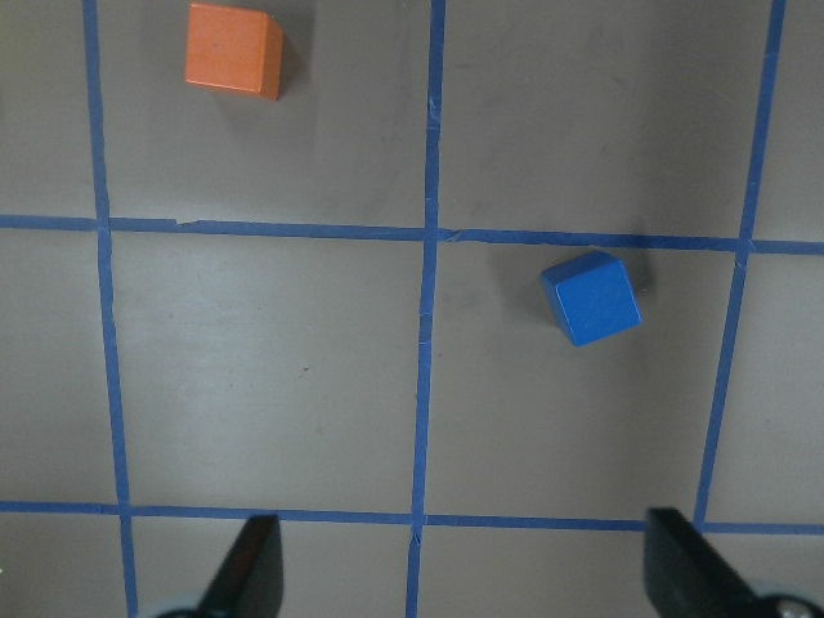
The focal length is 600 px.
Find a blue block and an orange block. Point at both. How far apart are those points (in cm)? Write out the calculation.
Blue block: at (587, 289), depth ≈ 40.9 cm
Orange block: at (233, 44), depth ≈ 37.4 cm
Difference in the image plane ≈ 27.7 cm
Depth difference = 40.9 − 37.4 = 3.5 cm
Distance = √(difference in the image plane² + depth difference²) = √(27.7² + 3.5²) = 27.9 cm
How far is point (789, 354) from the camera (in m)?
0.470
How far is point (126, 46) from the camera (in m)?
0.420
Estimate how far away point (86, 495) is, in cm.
49.7
